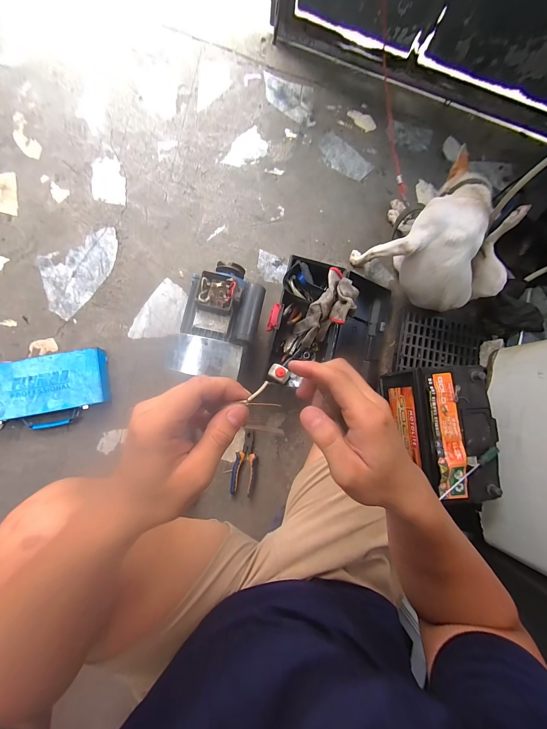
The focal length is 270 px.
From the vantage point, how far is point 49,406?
69.6 cm

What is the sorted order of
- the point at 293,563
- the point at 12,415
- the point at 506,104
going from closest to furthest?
1. the point at 293,563
2. the point at 12,415
3. the point at 506,104

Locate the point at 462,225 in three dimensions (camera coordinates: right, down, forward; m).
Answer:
(0.439, -0.322, 0.619)

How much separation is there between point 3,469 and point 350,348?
101.6 centimetres

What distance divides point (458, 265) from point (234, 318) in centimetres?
56.3

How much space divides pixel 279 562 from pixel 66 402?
0.656 metres

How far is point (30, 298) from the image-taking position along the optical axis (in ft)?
2.498

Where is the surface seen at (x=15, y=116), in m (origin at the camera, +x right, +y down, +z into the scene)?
(-0.796, -0.764, 0.821)

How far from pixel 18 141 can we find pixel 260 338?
0.952 metres

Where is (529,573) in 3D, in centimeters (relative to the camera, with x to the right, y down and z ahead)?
(56.2, 45.8, 58.4)

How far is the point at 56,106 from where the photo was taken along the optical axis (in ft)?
2.739

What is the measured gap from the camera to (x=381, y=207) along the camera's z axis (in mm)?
904

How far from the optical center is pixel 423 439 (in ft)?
1.984

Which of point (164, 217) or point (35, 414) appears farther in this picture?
point (164, 217)

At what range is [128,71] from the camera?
0.867 m

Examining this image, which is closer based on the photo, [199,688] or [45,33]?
[199,688]

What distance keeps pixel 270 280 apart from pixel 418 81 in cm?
94.4

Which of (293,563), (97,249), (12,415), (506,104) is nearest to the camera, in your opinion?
(293,563)

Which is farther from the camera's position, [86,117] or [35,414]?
[86,117]

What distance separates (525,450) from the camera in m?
0.606

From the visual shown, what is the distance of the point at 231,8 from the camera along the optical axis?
38.93 inches

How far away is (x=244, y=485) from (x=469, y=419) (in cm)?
58.3

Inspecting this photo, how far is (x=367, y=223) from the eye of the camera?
2.930 ft
